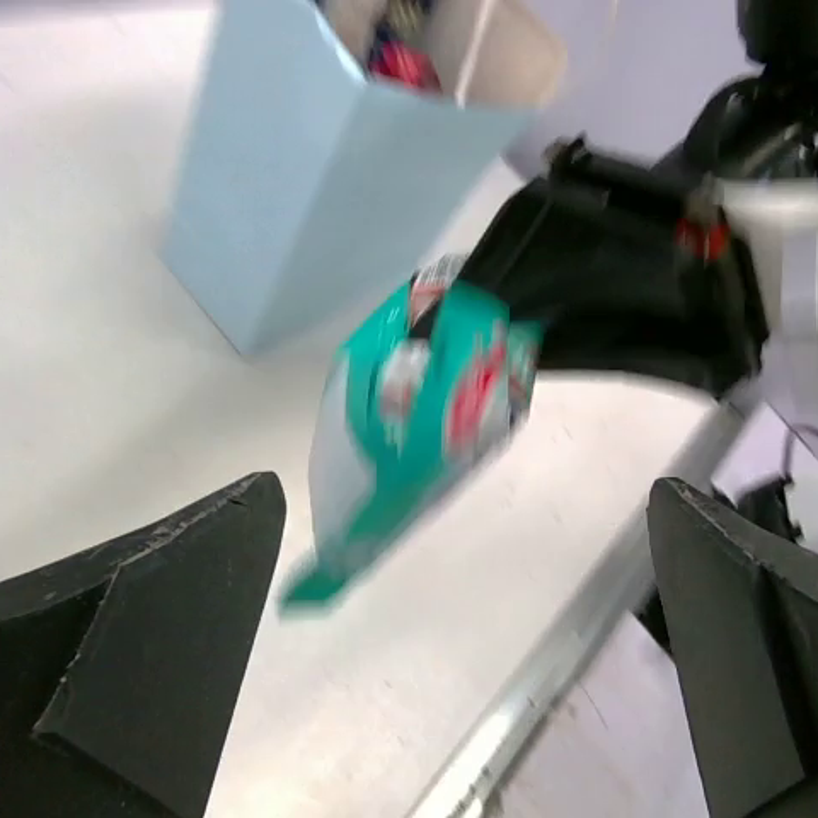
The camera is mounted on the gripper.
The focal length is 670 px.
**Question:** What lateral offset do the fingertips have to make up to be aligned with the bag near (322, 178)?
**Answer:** left by 9.0 cm

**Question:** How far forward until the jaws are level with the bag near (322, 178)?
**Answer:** 26.4 cm

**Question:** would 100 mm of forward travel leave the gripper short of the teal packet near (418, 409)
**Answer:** no

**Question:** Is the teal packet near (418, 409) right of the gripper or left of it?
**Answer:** left

